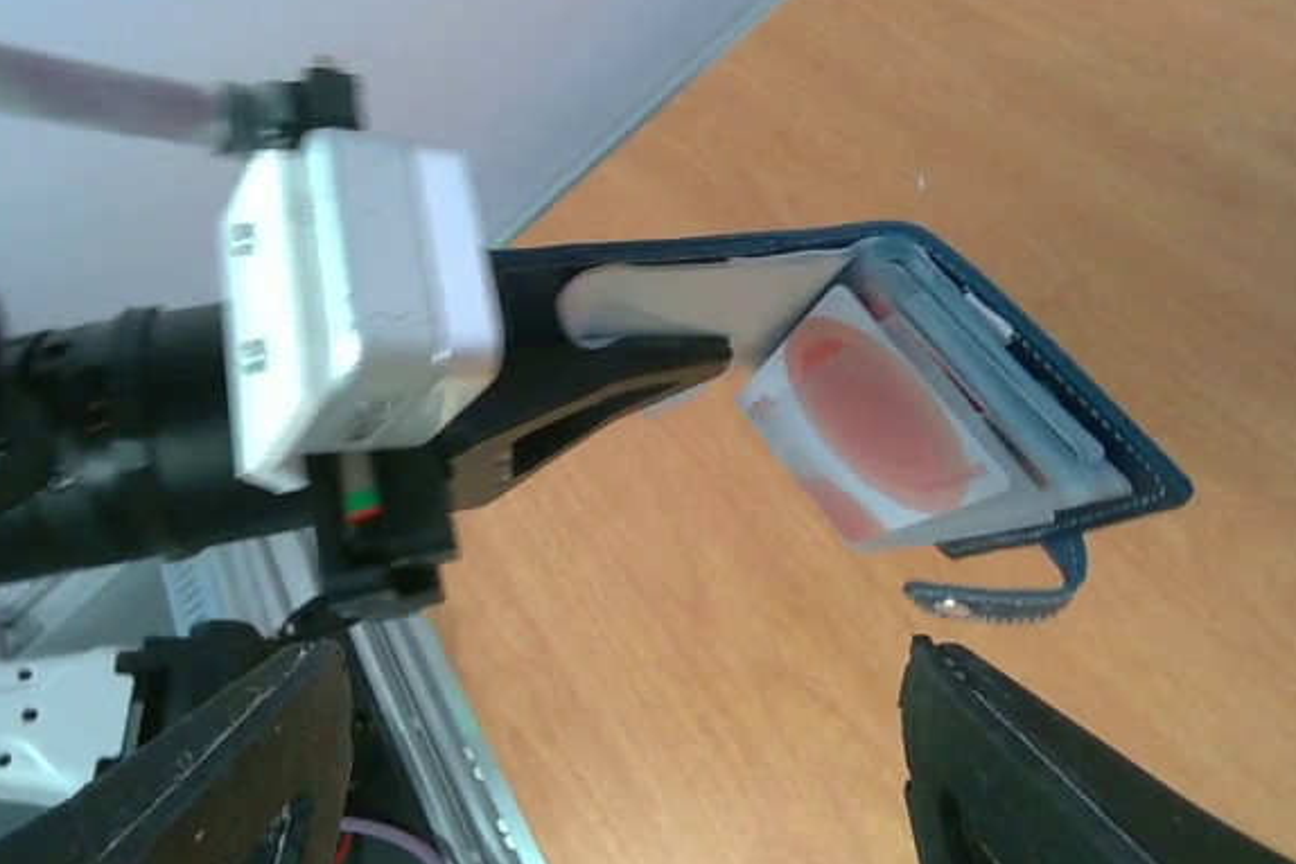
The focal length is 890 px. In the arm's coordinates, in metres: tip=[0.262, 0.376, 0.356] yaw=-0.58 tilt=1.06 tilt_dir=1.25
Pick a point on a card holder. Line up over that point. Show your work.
Card holder: at (531, 271)
Spot straight below the gripper: (978, 861)
Gap right in the image ≈ -0.034 m
Gap up in the image ≈ 0.091 m
Image right, in the arm's axes = (cos(yaw), sin(yaw)) = (cos(-0.58), sin(-0.58)) = (0.836, -0.548)
Image up, in the arm's axes = (-sin(yaw), cos(yaw)) = (0.548, 0.836)
Move = gap right × image right + gap up × image up = -0.034 × (0.836, -0.548) + 0.091 × (0.548, 0.836) = (0.021, 0.095) m
New position = tip + move = (0.262, 0.376) + (0.021, 0.095) = (0.283, 0.471) m
Distance to move = √(0.021² + 0.095²) = 0.097 m
Lined up to begin with (within 0.02 m)? 0.097 ≥ 0.02, so no
